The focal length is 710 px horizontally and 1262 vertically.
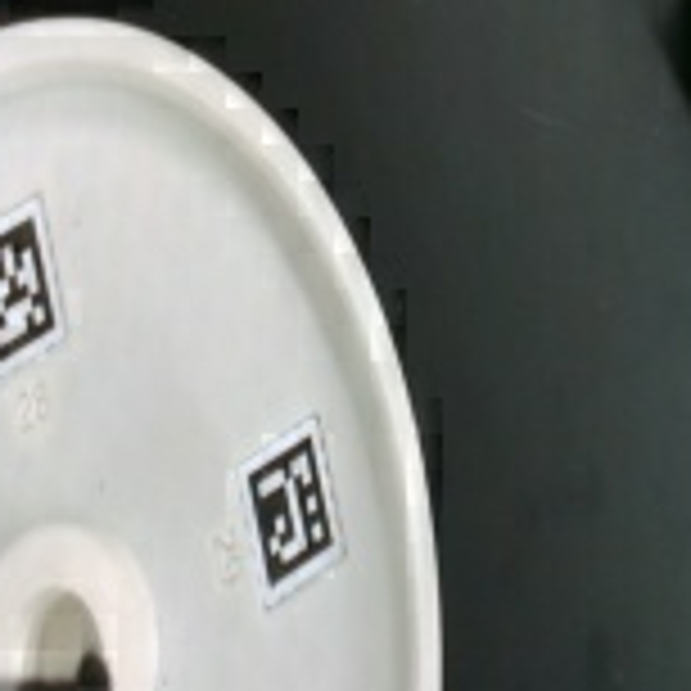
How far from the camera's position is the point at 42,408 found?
207 millimetres

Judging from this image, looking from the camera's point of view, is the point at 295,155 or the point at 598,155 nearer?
the point at 295,155

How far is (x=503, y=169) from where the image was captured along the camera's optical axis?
233mm

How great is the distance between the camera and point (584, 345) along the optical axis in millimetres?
229

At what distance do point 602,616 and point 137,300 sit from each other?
0.153m

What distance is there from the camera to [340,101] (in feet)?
0.755

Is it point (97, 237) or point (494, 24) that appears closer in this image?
point (97, 237)

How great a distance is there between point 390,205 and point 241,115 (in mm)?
50

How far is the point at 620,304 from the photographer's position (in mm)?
231

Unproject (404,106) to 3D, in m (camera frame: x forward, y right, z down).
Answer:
(0.232, 0.019, -0.044)

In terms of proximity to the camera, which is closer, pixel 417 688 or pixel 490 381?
pixel 417 688

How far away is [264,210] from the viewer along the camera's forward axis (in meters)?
0.212

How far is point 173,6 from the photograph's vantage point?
0.747ft

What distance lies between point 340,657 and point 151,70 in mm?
110

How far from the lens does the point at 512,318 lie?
228mm

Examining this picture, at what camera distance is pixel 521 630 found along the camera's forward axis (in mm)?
220

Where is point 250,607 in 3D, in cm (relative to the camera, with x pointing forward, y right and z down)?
(20.9, -2.8, 4.3)

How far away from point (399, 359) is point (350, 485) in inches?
1.17

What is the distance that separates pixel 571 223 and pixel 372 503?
86mm

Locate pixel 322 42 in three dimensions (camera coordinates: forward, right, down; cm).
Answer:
(23.1, -0.7, -5.5)

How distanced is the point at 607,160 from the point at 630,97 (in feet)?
0.051
